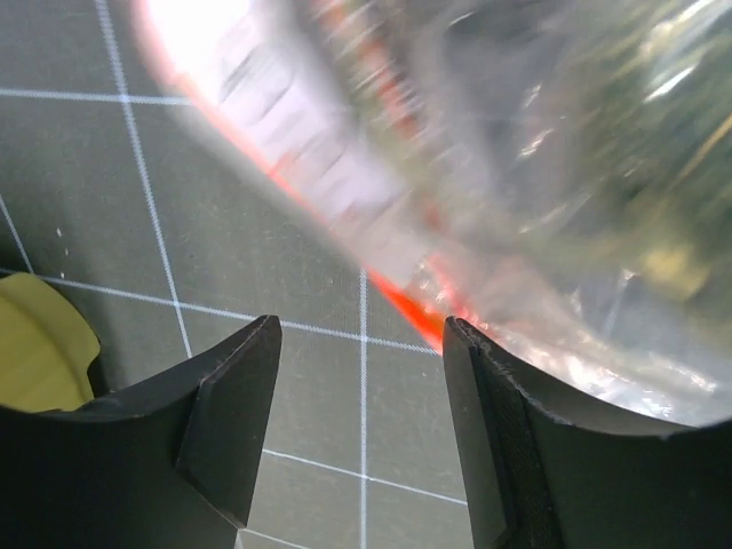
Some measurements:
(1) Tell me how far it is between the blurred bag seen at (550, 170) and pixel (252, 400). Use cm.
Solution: Approx. 12.7 cm
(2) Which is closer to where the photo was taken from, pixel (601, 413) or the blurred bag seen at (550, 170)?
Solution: Pixel (601, 413)
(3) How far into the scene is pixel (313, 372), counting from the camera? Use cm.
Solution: Approx. 24.5 cm
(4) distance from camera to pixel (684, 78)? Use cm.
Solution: Approx. 13.7 cm
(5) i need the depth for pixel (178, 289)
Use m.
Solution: Approx. 0.244 m
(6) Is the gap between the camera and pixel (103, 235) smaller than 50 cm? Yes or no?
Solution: Yes
